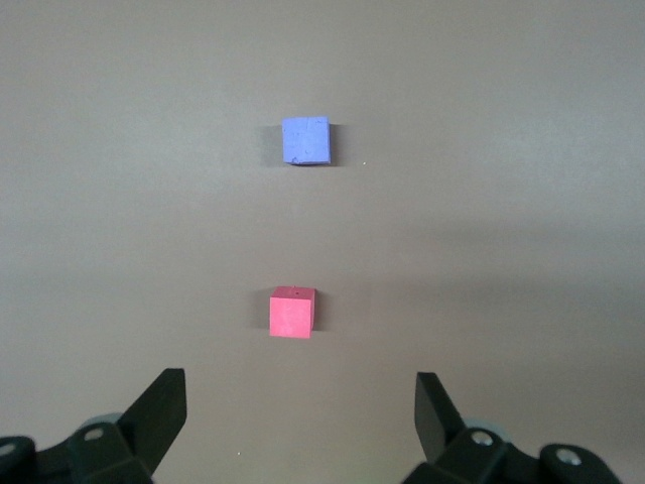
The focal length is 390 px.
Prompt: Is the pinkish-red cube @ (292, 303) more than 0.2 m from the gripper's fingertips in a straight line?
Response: yes

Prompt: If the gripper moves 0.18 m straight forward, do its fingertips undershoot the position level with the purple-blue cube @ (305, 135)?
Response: yes

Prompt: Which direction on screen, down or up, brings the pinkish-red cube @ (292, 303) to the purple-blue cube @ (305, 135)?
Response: up

